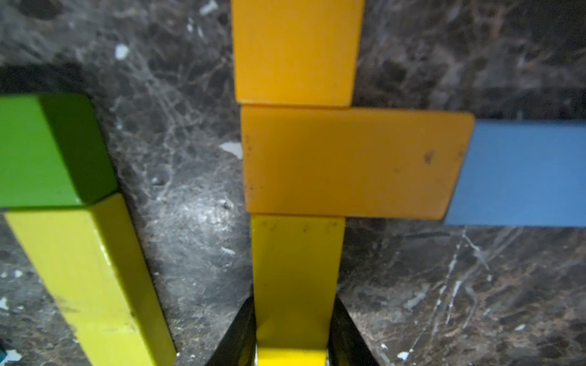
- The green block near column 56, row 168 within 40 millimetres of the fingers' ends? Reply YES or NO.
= NO.
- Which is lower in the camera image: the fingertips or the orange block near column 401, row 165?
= The fingertips.
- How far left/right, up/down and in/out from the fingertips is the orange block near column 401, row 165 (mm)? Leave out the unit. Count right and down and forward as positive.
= [30, -68, -11]
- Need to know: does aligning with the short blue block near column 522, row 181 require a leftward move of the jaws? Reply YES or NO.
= NO.
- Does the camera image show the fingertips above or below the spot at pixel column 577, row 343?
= Above.
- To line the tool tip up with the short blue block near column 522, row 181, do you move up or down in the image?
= up
